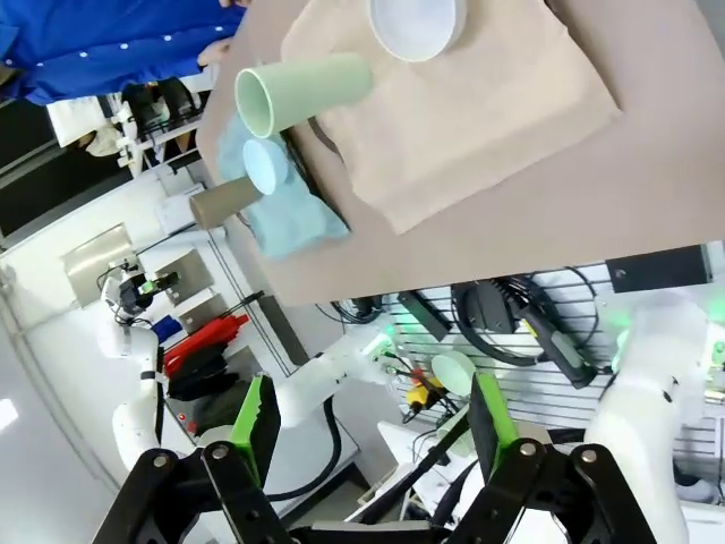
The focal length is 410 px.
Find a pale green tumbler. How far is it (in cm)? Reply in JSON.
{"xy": [278, 95], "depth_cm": 40.8}
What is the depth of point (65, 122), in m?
2.25
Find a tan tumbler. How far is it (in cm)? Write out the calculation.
Pixel: (215, 204)
Endpoints: (219, 186), (233, 215)
Apparent size = sqrt((233 - 219)**2 + (215 - 186)**2) = 32 px
Real size ~ 7.4 cm
Distance = focal length * real size / apparent size = 410 * 7.4 / 32 = 94.8 cm
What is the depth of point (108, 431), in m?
3.41
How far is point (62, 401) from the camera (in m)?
3.17
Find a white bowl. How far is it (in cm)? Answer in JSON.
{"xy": [416, 28], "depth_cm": 39.3}
